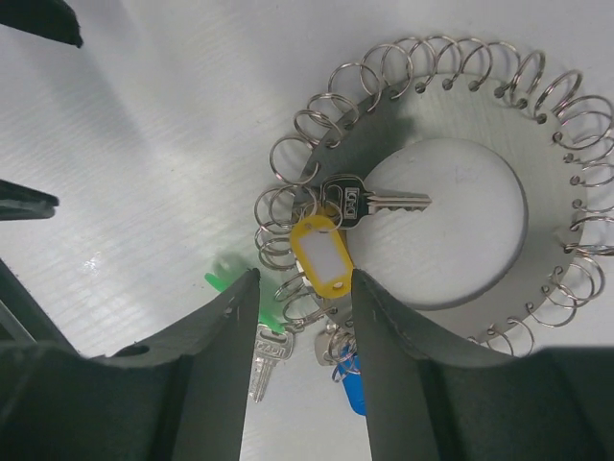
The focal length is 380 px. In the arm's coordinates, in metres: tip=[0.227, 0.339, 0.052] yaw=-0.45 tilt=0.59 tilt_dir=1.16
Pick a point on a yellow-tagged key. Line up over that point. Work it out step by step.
Yellow-tagged key: at (317, 242)
Spot straight below the gripper: (306, 257)
Offset right in the image ~ 0.005 m
Offset up in the image ~ 0.008 m
Image right, in the arm's axes = (cos(yaw), sin(yaw)) = (cos(-0.45), sin(-0.45)) = (0.900, -0.435)
Image up, in the arm's axes = (-sin(yaw), cos(yaw)) = (0.435, 0.900)
Move = offset right * image right + offset up * image up = 0.005 * (0.900, -0.435) + 0.008 * (0.435, 0.900) = (0.008, 0.005) m
New position = tip + move = (0.227, 0.339) + (0.008, 0.005) = (0.235, 0.344) m
Length of the move = sqrt(0.008**2 + 0.005**2) = 0.009 m
Lined up before moving (within 0.02 m)? 0.009 < 0.02, so yes
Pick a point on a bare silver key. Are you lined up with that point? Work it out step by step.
Bare silver key: at (273, 348)
Spot straight below the gripper: (306, 257)
Offset right in the image ~ -0.019 m
Offset up in the image ~ -0.059 m
Image right, in the arm's axes = (cos(yaw), sin(yaw)) = (cos(-0.45), sin(-0.45)) = (0.900, -0.435)
Image up, in the arm's axes = (-sin(yaw), cos(yaw)) = (0.435, 0.900)
Move = offset right * image right + offset up * image up = -0.019 * (0.900, -0.435) + (-0.059) * (0.435, 0.900) = (-0.043, -0.045) m
New position = tip + move = (0.227, 0.339) + (-0.043, -0.045) = (0.184, 0.294) m
Length of the move = sqrt((-0.043)**2 + (-0.045)**2) = 0.062 m
Lined up (within 0.02 m)? 0.062 >= 0.02, so no
